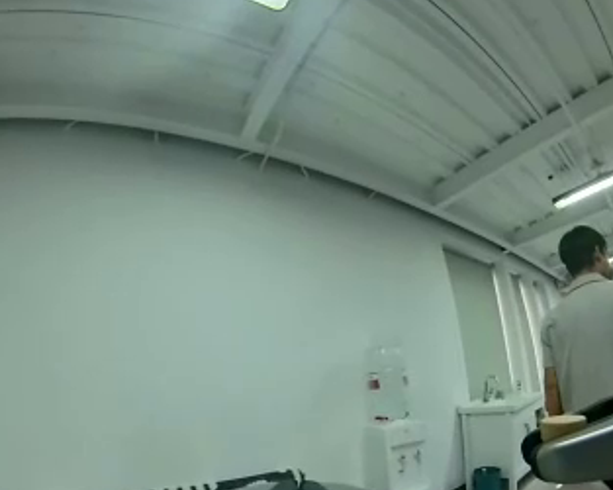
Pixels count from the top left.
Which is nearest the camera out of the point at (457, 228) and the point at (42, 294)? -> the point at (42, 294)
Which is nearest the camera out of the point at (134, 332) and the point at (196, 308)? -> the point at (134, 332)
Which is nearest the camera out of the point at (130, 259) and the point at (77, 308)? -> the point at (77, 308)
